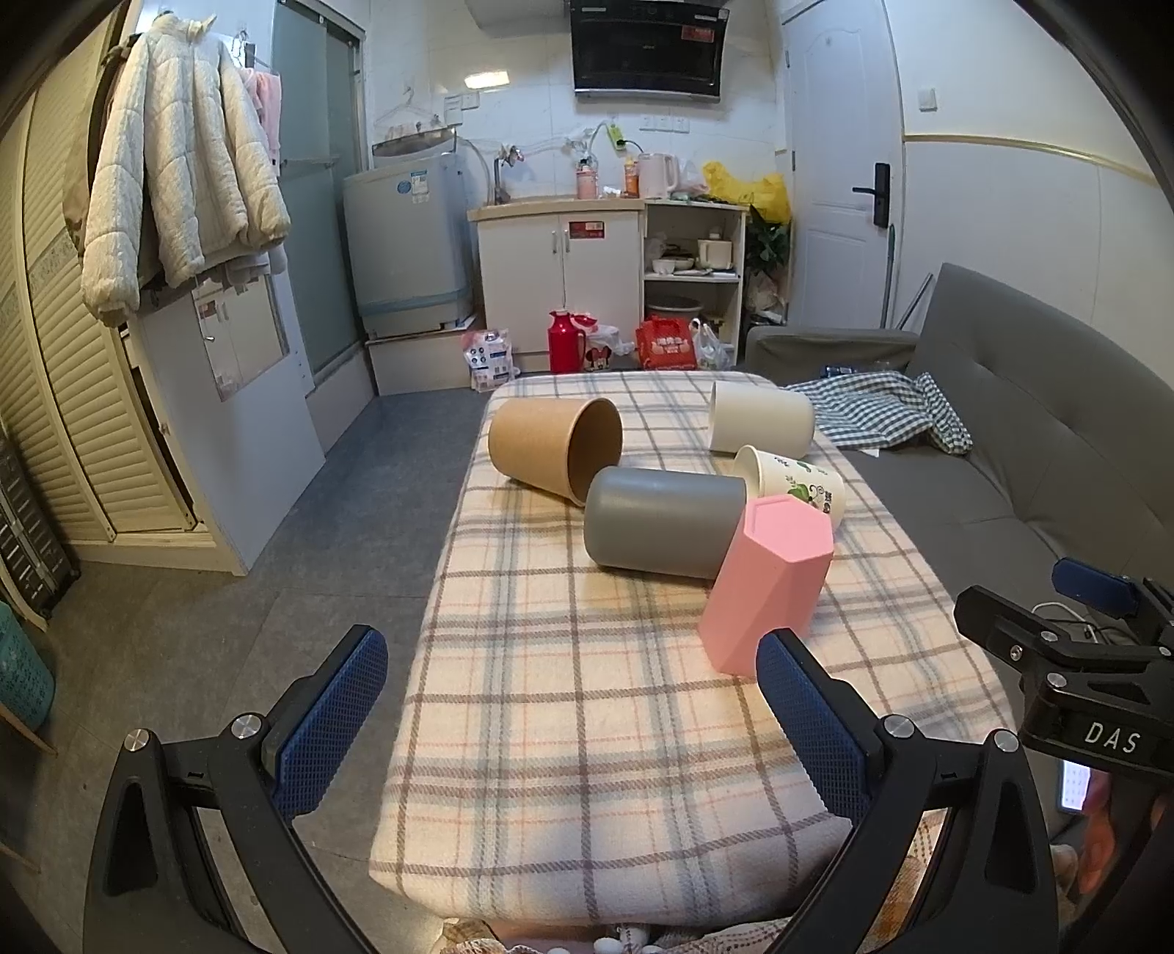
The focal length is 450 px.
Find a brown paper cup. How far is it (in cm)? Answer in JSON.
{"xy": [552, 445], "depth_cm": 33.6}
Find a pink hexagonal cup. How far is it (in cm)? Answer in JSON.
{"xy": [776, 564], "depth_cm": 19.3}
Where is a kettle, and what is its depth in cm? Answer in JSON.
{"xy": [658, 170], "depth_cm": 159.8}
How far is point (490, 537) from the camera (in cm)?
35.1
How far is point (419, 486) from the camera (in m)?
1.360
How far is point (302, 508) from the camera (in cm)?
128.7
